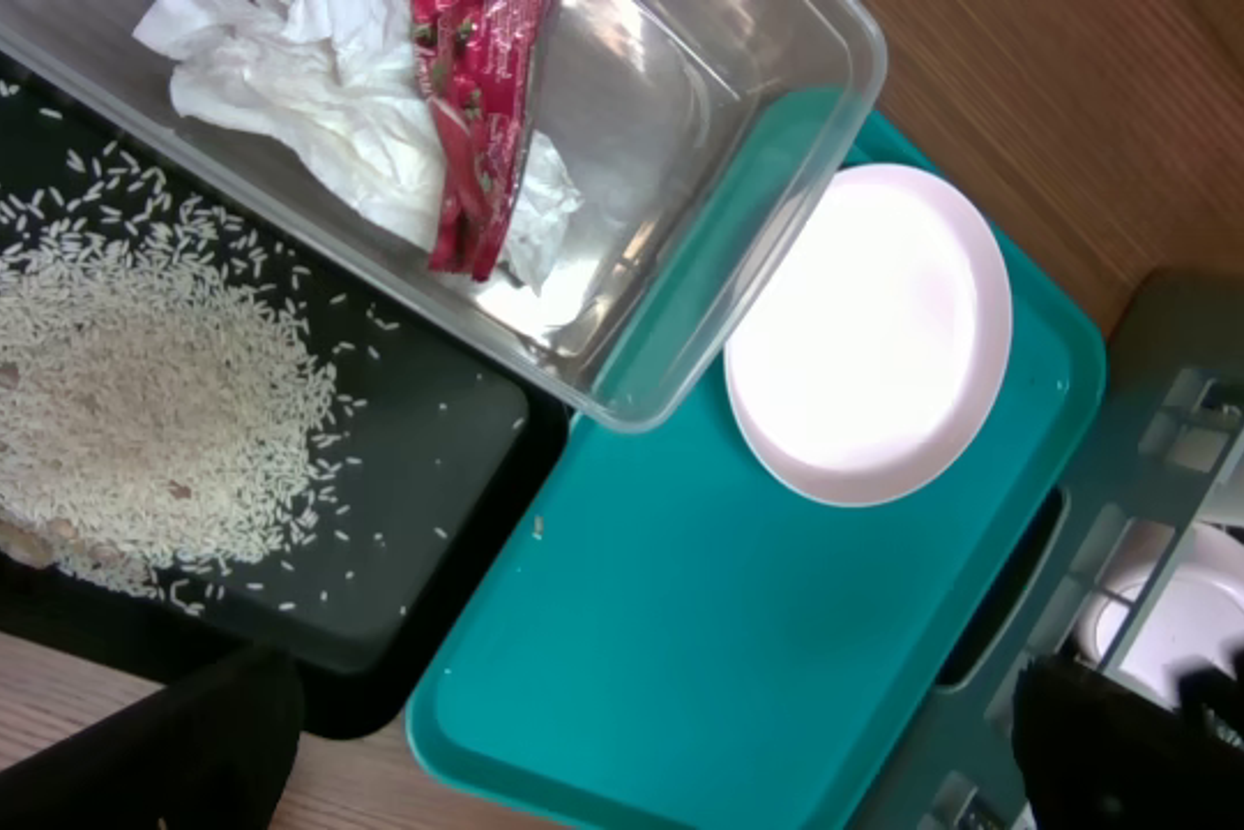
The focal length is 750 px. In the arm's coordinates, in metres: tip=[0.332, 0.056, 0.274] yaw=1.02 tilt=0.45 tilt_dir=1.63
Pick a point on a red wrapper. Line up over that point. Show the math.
Red wrapper: pixel (471, 33)
Going straight down, the gripper lands at: (441, 373)
Error right in the image: about 0.013 m
Error up in the image: about 0.138 m
Image right, in the arm's axes = (cos(yaw), sin(yaw)) = (cos(1.02), sin(1.02)) = (0.523, 0.852)
Image up, in the arm's axes = (-sin(yaw), cos(yaw)) = (-0.852, 0.523)
Move = error right * image right + error up * image up = 0.013 * (0.523, 0.852) + 0.138 * (-0.852, 0.523) = (-0.111, 0.083) m
Target = tip + move = (0.332, 0.056) + (-0.111, 0.083) = (0.221, 0.139) m
Distance to move = sqrt((-0.111)^2 + 0.083^2) = 0.139 m
Lined up before the move (within 0.02 m)? 0.139 >= 0.02, so no
